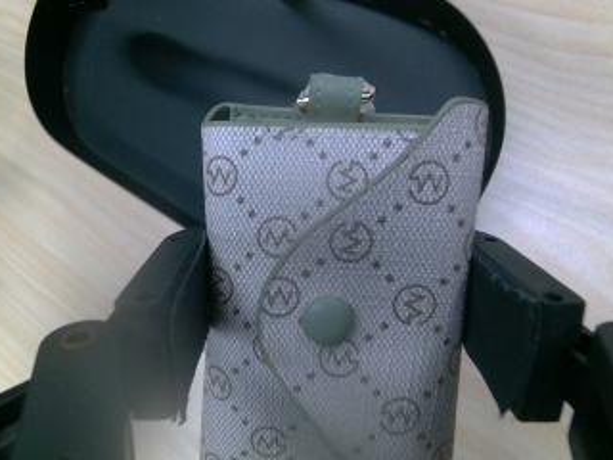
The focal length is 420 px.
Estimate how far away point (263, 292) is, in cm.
8.0
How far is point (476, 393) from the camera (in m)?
0.191
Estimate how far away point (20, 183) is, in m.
0.305
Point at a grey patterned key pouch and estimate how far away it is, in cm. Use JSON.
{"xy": [343, 186], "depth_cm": 7.6}
